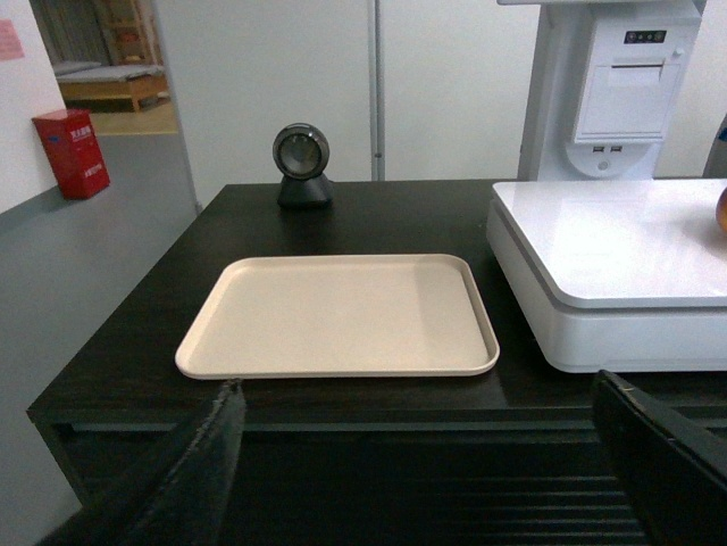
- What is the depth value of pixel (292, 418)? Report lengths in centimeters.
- 38.7 centimeters
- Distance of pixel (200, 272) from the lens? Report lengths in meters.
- 0.596 meters
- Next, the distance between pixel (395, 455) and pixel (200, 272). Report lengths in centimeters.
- 35.8 centimeters
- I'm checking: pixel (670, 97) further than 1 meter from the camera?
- no
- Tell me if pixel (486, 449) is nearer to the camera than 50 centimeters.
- yes
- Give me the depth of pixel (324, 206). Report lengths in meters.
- 0.782 meters
